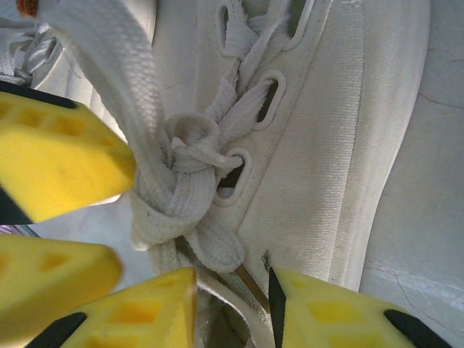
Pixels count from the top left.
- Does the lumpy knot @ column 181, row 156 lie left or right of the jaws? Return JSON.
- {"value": "left"}
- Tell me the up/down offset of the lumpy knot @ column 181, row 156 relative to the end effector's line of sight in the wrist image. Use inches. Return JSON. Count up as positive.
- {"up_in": 1.3}
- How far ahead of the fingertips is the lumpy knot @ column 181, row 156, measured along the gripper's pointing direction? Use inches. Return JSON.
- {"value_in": 1.0}
